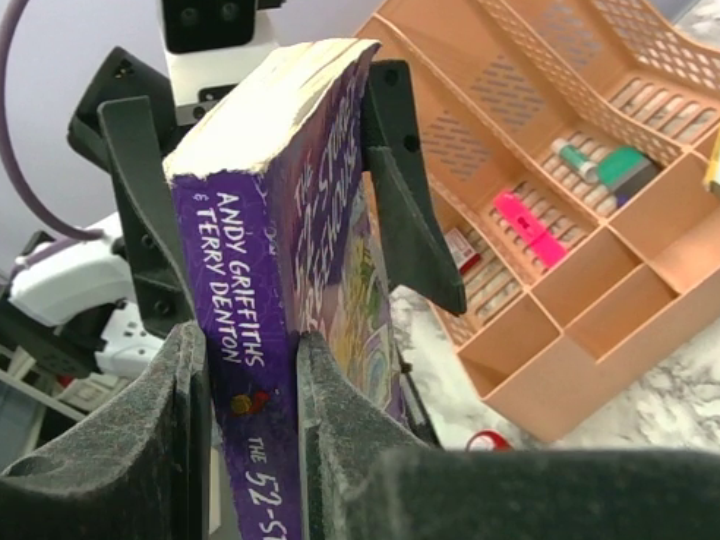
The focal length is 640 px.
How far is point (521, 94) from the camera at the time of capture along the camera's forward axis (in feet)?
2.41

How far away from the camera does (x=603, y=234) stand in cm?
53.4

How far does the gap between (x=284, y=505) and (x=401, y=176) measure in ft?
0.55

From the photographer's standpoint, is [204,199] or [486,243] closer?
[204,199]

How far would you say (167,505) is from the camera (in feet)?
0.24

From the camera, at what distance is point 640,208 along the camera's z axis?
1.738 ft

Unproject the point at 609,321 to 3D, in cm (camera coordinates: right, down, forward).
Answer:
(19.5, 4.0, 53.0)

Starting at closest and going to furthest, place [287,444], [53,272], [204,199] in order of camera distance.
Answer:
[204,199]
[287,444]
[53,272]

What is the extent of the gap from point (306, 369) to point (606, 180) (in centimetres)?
60.6

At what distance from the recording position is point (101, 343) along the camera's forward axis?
0.58 m

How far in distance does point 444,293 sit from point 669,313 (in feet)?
1.06

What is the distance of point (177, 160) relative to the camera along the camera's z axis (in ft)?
0.37

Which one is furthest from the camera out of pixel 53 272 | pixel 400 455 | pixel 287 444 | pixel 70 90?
pixel 70 90

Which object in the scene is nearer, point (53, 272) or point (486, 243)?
point (53, 272)

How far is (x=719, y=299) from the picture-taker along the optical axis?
512 millimetres

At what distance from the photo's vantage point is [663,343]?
525 millimetres

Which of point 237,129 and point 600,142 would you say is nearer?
point 237,129

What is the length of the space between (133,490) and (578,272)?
20.74 inches

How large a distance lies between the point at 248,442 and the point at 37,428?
8.814 feet

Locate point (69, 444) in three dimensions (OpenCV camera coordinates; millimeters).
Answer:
(-36, 22, 75)

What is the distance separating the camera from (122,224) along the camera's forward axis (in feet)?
0.88

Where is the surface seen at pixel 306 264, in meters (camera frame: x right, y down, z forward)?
(-0.012, -0.001, 0.139)

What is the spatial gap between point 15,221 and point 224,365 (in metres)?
0.72
